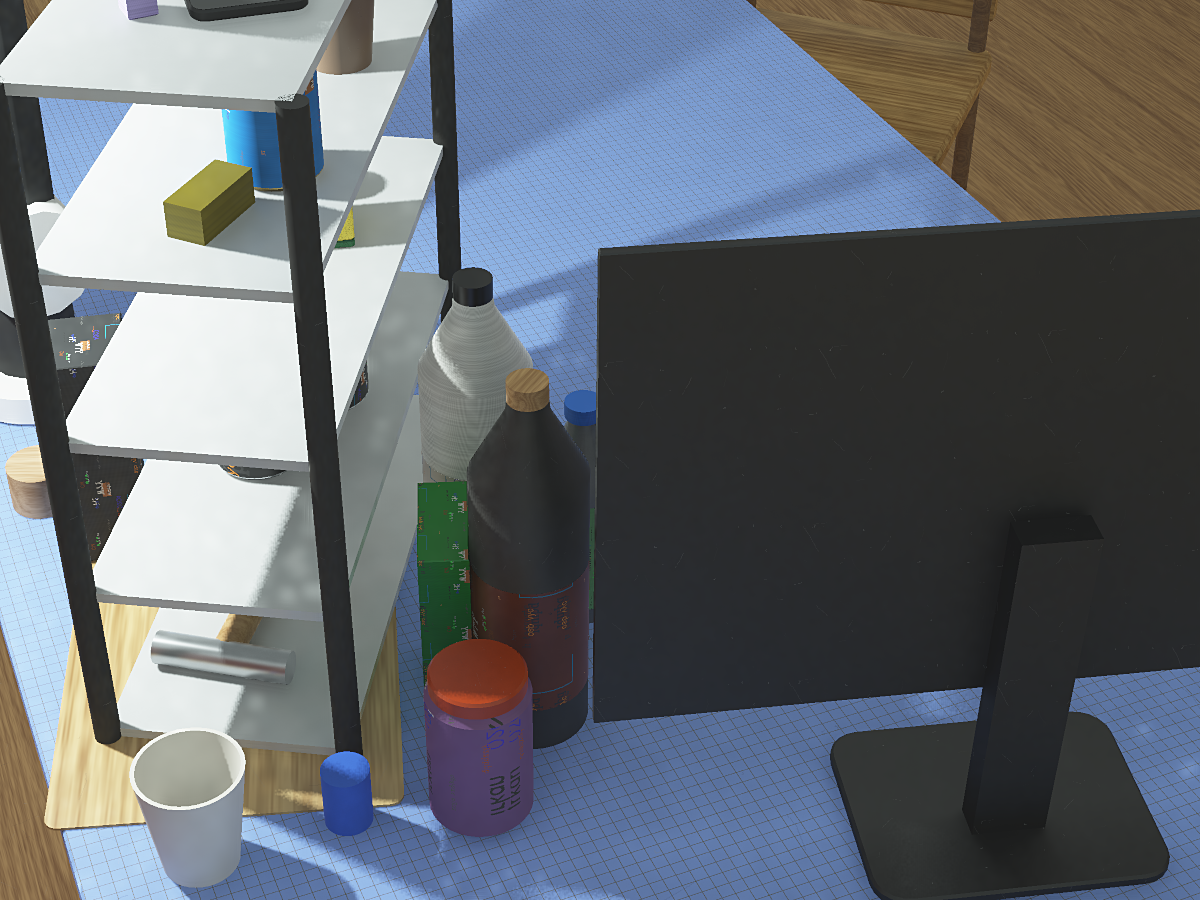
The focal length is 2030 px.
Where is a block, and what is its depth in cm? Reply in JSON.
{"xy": [209, 202], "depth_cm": 132.8}
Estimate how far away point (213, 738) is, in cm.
143.3
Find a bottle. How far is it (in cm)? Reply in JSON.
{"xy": [534, 552], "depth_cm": 143.3}
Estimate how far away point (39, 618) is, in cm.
166.2
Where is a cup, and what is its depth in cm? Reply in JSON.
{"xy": [190, 780], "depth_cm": 145.2}
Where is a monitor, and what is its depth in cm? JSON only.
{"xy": [912, 517], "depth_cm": 131.7}
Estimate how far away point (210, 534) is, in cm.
152.2
